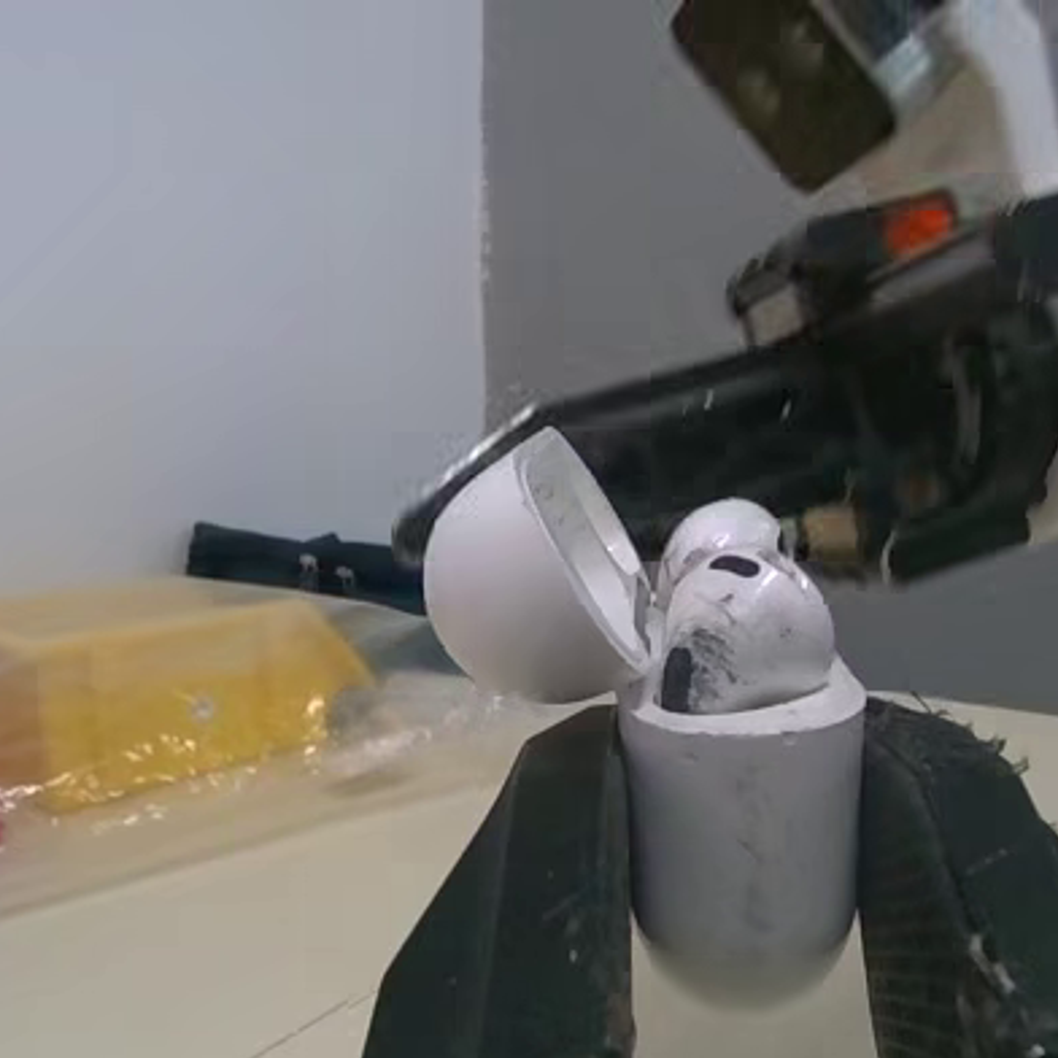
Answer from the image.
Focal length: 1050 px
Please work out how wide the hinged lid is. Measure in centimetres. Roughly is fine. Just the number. 2
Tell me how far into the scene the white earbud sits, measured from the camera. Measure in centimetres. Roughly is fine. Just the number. 8
